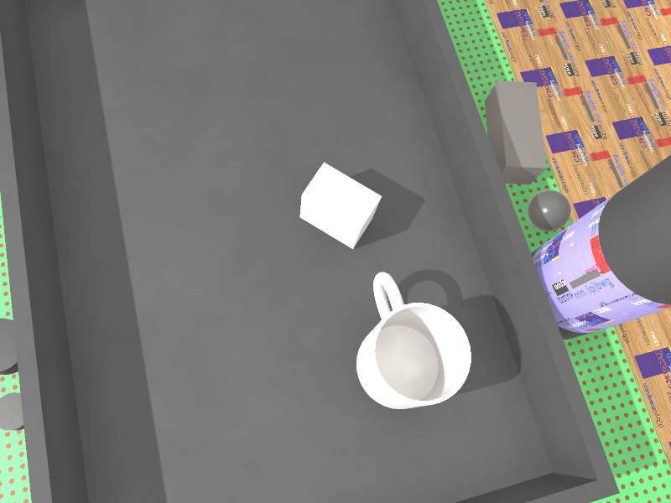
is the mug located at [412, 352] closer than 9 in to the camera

no

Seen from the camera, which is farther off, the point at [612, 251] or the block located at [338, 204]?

the block located at [338, 204]

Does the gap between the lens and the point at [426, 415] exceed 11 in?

yes

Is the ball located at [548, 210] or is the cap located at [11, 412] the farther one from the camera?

the ball

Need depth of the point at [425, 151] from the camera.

~22.2 in

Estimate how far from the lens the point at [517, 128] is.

~21.3 in

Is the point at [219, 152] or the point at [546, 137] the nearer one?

the point at [219, 152]

